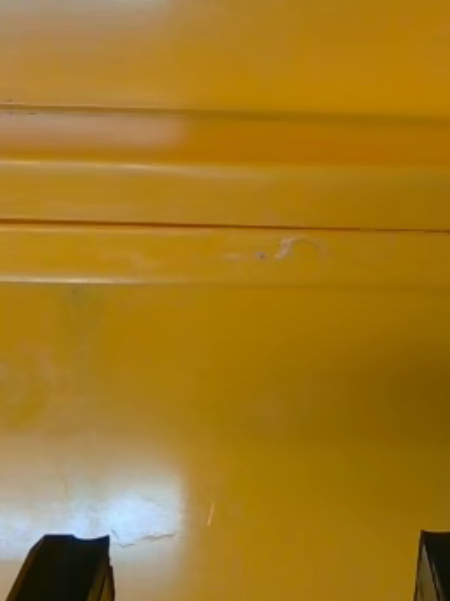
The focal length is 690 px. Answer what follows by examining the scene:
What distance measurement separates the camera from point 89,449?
261 millimetres

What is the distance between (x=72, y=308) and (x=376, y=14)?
140 mm

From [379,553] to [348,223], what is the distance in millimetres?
165

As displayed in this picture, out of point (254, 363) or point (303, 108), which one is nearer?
point (303, 108)

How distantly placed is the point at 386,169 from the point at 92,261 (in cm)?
7.3

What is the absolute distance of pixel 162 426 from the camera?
25.6 centimetres

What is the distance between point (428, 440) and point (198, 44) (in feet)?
0.531

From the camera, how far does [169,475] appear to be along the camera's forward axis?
264 millimetres

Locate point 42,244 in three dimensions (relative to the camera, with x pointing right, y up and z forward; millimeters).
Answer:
(-43, 14, 165)

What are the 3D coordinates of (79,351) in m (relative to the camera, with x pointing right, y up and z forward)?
(-0.051, -0.017, 0.247)

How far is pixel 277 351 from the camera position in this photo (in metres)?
0.243

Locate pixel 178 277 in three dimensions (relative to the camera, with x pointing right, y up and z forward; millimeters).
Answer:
(-11, 6, 166)

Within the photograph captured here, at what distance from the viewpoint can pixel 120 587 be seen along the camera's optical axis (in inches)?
11.17

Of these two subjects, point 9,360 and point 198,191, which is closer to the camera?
point 198,191

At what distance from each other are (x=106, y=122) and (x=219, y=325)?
7.9 centimetres

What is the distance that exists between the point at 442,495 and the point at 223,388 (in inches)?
3.71

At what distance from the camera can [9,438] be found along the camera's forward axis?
0.261 m

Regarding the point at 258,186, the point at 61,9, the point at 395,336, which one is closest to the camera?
the point at 258,186

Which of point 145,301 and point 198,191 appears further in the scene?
point 145,301

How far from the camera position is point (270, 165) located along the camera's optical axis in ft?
0.513

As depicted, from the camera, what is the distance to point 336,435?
254mm

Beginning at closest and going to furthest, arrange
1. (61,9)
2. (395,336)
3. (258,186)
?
(258,186) < (61,9) < (395,336)

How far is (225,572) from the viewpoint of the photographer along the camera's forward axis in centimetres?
27.9
